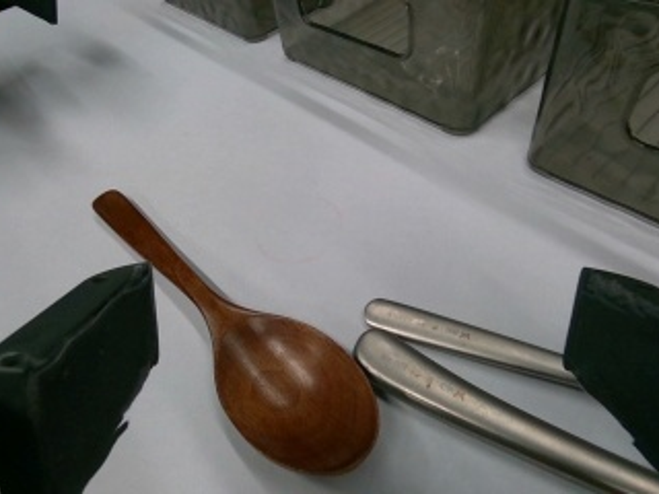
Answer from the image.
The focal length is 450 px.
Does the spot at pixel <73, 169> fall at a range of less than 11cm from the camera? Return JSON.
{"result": false}

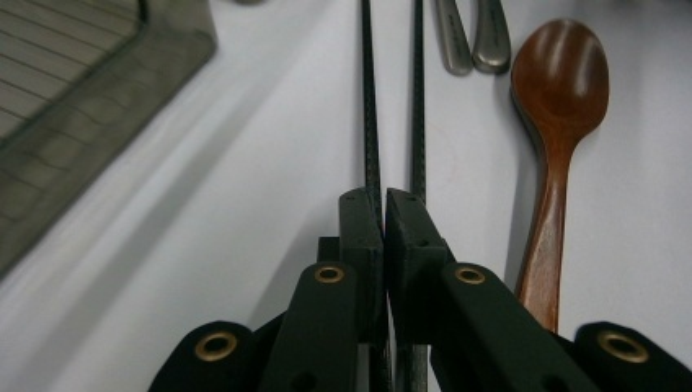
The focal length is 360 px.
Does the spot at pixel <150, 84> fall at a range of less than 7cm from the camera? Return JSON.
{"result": false}

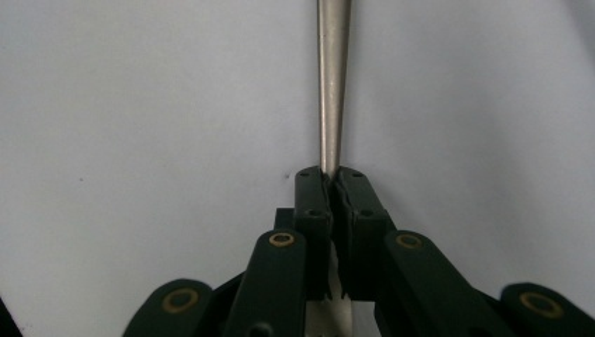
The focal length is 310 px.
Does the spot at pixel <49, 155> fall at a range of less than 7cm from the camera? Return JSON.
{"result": false}

